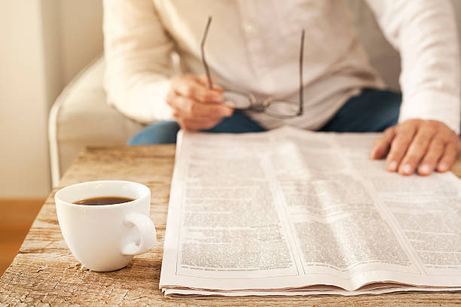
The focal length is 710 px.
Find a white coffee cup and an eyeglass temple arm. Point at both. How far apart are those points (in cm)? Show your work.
White coffee cup: pixel (105, 223), depth ~ 63.0 cm
Eyeglass temple arm: pixel (301, 75), depth ~ 103.0 cm
Gap in the image plane ~ 27.8 cm
Depth gap = 103.0 - 63.0 = 40.0 cm
Distance = sqrt(gap in the image plane**2 + depth gap**2) = sqrt(27.8**2 + 40.0**2) = 48.7 cm
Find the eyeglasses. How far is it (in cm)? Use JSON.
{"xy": [251, 99], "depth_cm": 100.1}
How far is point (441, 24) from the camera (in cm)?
105.1
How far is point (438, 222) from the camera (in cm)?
73.3
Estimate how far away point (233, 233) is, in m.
0.707
